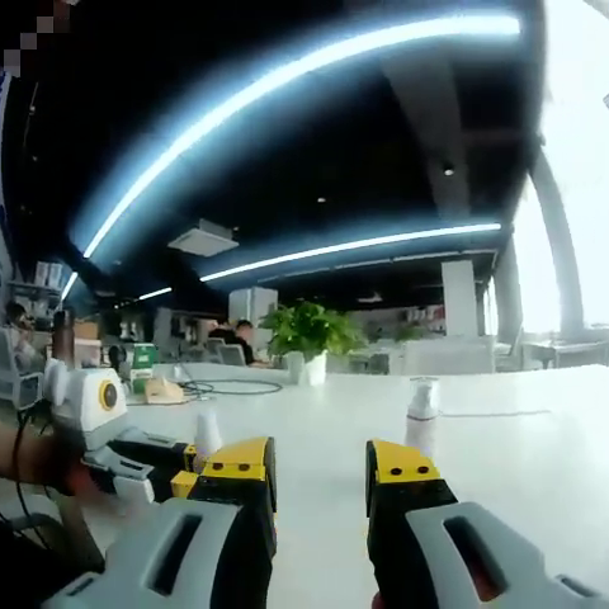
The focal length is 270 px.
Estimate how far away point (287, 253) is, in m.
4.709
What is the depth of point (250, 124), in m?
1.979
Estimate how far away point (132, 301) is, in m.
4.895
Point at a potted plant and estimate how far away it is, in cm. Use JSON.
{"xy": [307, 334], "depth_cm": 94.3}
